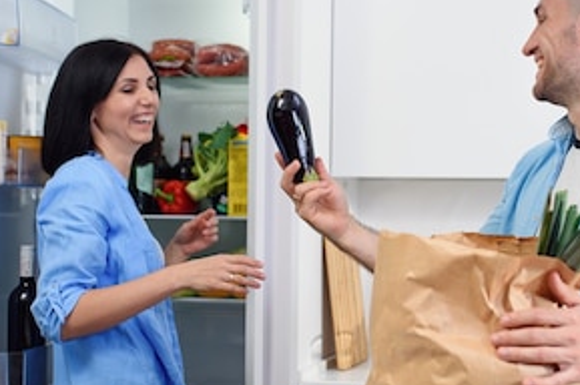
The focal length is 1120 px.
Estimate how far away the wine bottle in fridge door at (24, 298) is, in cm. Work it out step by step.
Edges: (26, 244), (25, 350)
Real size ~ 24.0 cm
Apparent size = sqrt((26 - 25)**2 + (350 - 244)**2) = 106 px
Distance from the camera = focal length * real size / apparent size = 1120 * 24.0 / 106 = 253.6 cm
